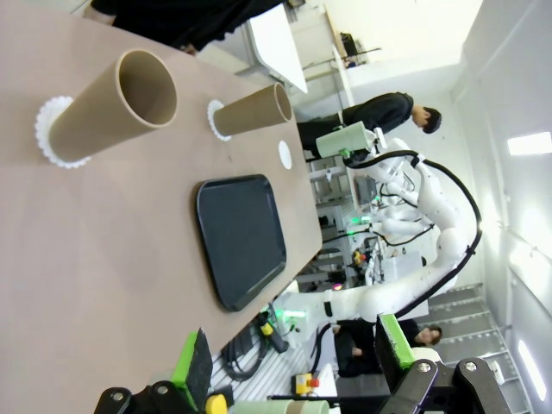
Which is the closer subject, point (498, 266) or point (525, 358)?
point (525, 358)

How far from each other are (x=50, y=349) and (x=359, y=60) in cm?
462.6

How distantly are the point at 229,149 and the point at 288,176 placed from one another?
13.96 inches

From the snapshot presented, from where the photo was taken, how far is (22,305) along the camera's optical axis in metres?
0.244

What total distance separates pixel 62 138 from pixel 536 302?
3979 mm

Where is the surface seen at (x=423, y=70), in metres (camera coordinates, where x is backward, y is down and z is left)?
(-3.452, -1.811, -1.913)

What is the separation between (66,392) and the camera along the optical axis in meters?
0.259

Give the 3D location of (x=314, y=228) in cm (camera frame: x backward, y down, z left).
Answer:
(-117.6, 6.6, -14.9)

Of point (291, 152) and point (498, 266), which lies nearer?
point (291, 152)

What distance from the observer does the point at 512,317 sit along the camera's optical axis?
3098mm

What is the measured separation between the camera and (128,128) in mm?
266

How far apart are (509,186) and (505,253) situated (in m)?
0.902

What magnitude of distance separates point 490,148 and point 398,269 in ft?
7.583

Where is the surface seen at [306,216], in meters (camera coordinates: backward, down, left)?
(-1.116, 0.016, -0.113)

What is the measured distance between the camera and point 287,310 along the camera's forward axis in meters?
1.106

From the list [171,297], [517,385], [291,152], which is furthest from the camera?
[517,385]

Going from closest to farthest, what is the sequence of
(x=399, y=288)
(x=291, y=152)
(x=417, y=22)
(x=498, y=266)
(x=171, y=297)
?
(x=171, y=297) < (x=399, y=288) < (x=291, y=152) < (x=498, y=266) < (x=417, y=22)

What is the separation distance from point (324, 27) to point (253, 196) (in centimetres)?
428.5

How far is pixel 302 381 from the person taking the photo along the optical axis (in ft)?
3.566

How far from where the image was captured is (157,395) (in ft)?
0.278

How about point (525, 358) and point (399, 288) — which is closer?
point (399, 288)

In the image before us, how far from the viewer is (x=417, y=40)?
12.953 ft

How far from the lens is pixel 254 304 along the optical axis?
68.2 centimetres
